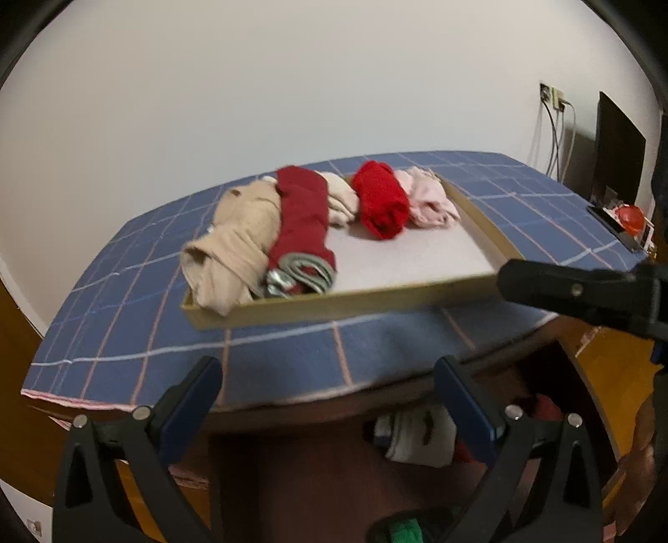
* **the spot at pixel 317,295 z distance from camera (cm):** 18.9
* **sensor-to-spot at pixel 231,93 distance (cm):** 47.6
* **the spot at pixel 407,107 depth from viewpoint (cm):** 56.9
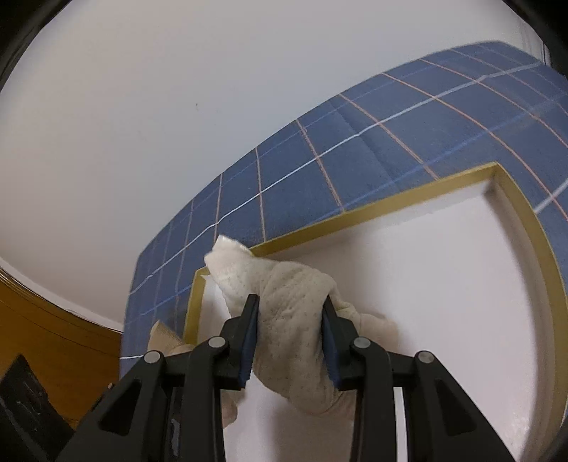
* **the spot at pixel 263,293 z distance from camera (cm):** 11.7
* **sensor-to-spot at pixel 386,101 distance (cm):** 24.8
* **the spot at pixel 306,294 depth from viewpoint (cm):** 11.1
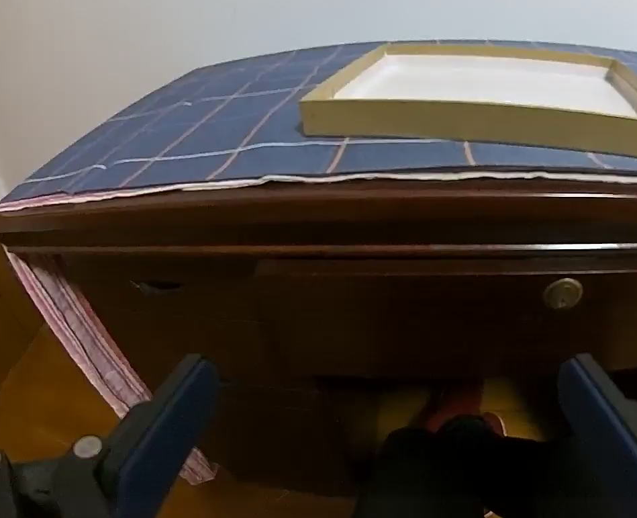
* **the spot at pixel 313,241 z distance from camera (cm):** 28.6
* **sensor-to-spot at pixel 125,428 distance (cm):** 7.8
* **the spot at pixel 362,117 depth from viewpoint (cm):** 29.9
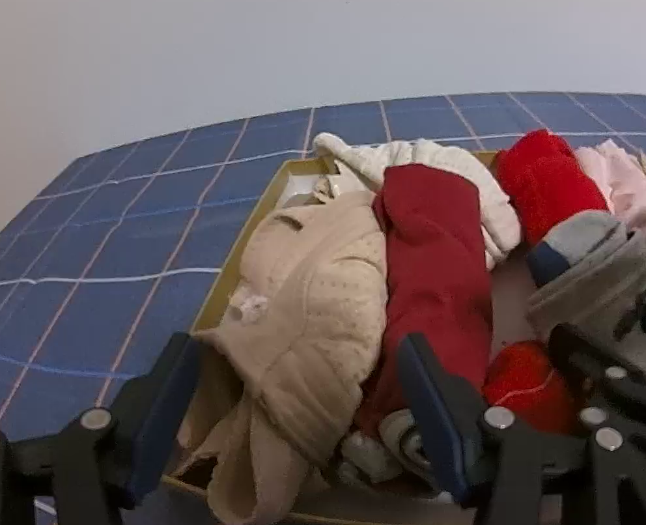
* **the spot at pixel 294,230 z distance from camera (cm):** 17.3
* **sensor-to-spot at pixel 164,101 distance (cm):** 50.9
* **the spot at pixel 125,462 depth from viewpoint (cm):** 6.5
